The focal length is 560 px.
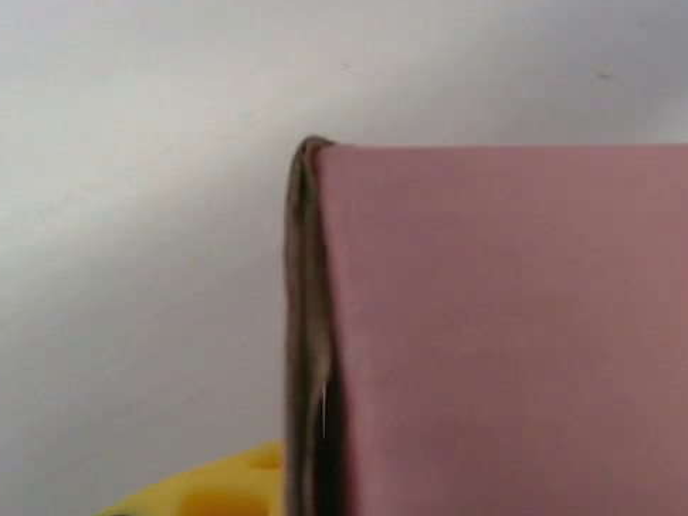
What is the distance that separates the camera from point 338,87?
0.202 meters

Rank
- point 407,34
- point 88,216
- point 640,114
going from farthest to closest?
point 407,34, point 640,114, point 88,216

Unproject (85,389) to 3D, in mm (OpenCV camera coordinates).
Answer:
(-65, 33, 138)

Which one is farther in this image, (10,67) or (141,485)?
(10,67)

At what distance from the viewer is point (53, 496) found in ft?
0.406

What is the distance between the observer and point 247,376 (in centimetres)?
14.0

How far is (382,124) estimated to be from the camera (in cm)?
19.1

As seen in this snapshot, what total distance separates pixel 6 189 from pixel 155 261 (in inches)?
2.42

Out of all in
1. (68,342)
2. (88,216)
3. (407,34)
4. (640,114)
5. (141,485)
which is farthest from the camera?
(407,34)

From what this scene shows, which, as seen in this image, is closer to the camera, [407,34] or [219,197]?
[219,197]

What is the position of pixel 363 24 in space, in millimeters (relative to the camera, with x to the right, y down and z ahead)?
(8, -94, 224)

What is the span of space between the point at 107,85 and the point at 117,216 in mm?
65

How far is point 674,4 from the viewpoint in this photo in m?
0.229

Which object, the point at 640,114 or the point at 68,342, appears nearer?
the point at 68,342

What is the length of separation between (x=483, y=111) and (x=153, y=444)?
0.148m

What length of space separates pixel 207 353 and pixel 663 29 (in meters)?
0.213

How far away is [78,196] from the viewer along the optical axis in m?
0.174

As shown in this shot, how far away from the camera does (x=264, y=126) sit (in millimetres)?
191

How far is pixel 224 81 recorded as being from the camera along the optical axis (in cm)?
20.5

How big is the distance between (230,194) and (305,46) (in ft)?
0.259

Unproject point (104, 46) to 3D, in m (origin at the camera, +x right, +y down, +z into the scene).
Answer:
(-0.096, -0.085, 0.219)

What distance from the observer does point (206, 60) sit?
213mm
